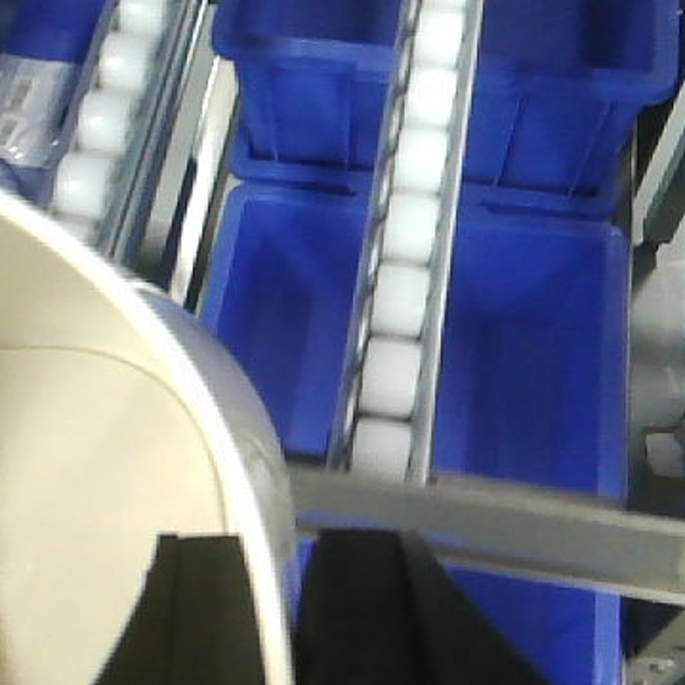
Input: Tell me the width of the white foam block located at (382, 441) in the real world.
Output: I'd estimate 2.4 centimeters.
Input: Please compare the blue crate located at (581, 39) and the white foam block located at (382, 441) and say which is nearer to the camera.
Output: Going with the white foam block.
